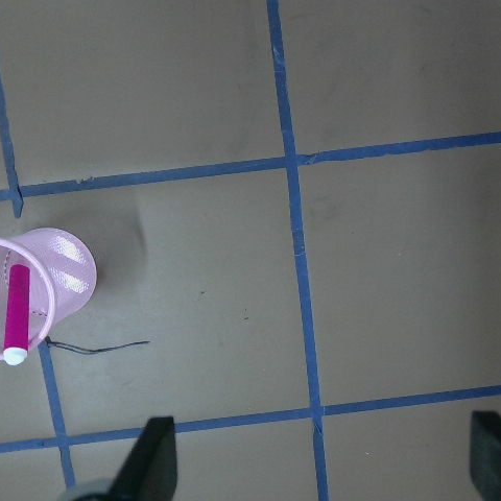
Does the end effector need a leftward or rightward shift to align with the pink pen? I'd say left.
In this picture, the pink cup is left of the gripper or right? The pink cup? left.
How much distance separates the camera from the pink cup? 15.2 inches, roughly.
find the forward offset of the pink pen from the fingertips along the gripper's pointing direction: Still 7.0 inches.
